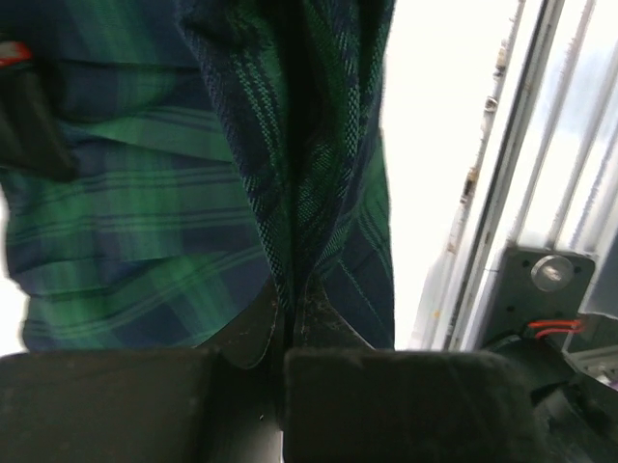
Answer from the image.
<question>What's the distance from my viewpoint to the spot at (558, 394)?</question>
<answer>21.2 cm</answer>
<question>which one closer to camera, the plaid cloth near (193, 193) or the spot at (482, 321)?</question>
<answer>the plaid cloth near (193, 193)</answer>
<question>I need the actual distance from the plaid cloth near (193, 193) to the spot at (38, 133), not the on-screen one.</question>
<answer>9.8 cm</answer>
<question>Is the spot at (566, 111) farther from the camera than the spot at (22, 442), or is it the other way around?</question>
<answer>the spot at (566, 111)</answer>
